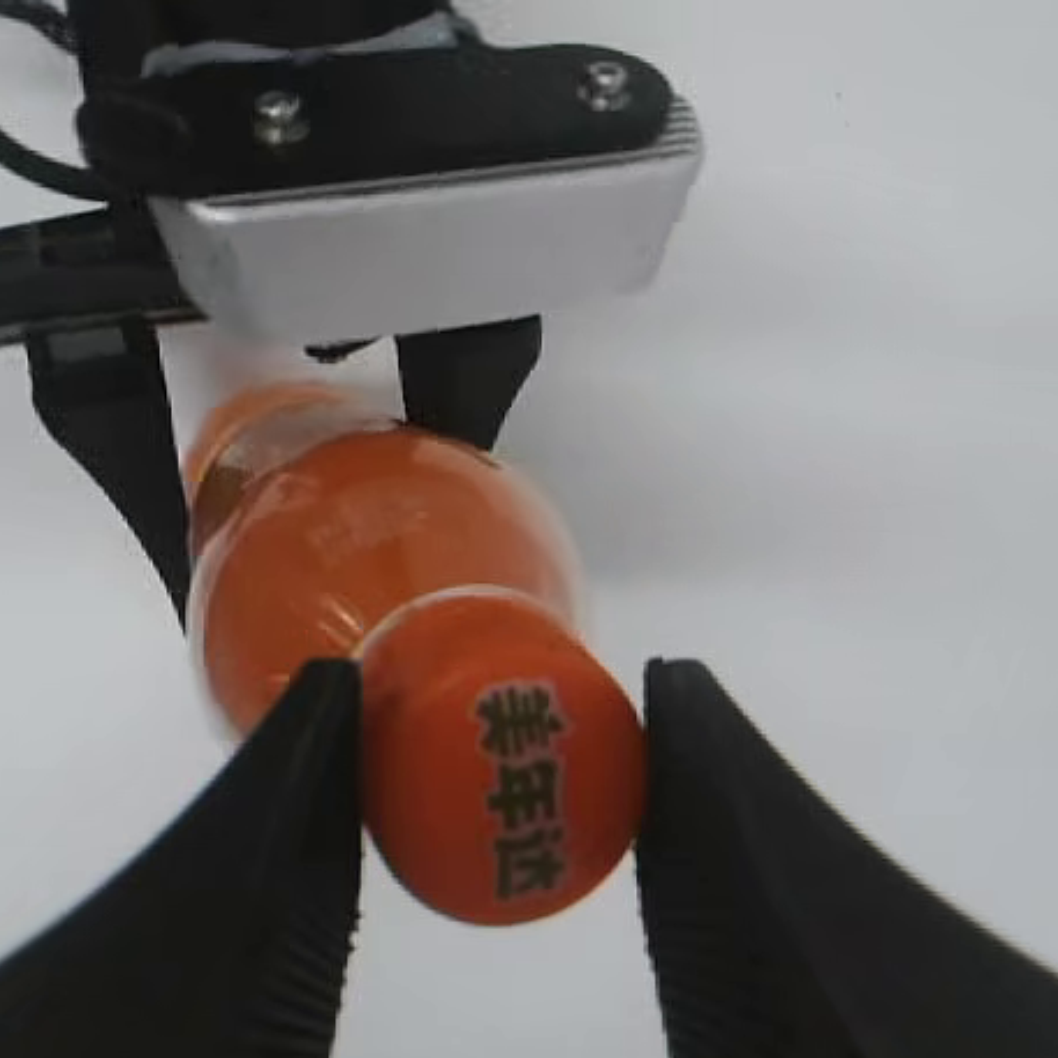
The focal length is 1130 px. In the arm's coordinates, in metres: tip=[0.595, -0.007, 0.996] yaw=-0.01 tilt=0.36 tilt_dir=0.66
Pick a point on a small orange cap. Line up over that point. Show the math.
Small orange cap: at (503, 741)
Going straight down, the gripper lands at: (505, 751)
Gap right in the picture ≈ -0.004 m
Gap up in the picture ≈ 0.007 m
Picture right, in the arm's axes = (cos(yaw), sin(yaw)) = (cos(-0.01), sin(-0.01)) = (1.000, -0.010)
Picture up, in the arm's axes = (-sin(yaw), cos(yaw)) = (0.010, 1.000)
Move = gap right * picture right + gap up * picture up = -0.004 * (1.000, -0.010) + 0.007 * (0.010, 1.000) = (-0.004, 0.007) m
Target = tip + move = (0.595, -0.007) + (-0.004, 0.007) = (0.591, 0.000) m
Distance to move = sqrt((-0.004)^2 + 0.007^2) = 0.008 m
Lined up before the move (within 0.02 m)? 0.008 < 0.02, so yes
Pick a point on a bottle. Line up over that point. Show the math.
Bottle: at (364, 538)
Going straight down, the gripper lands at: (505, 751)
Gap right in the picture ≈ -0.007 m
Gap up in the picture ≈ 0.016 m
Picture right, in the arm's axes = (cos(yaw), sin(yaw)) = (cos(-0.01), sin(-0.01)) = (1.000, -0.010)
Picture up, in the arm's axes = (-sin(yaw), cos(yaw)) = (0.010, 1.000)
Move = gap right * picture right + gap up * picture up = -0.007 * (1.000, -0.010) + 0.016 * (0.010, 1.000) = (-0.007, 0.016) m
Target = tip + move = (0.595, -0.007) + (-0.007, 0.016) = (0.588, 0.009) m
Distance to move = sqrt((-0.007)^2 + 0.016^2) = 0.017 m
Lined up before the move (within 0.02 m)? 0.017 < 0.02, so yes
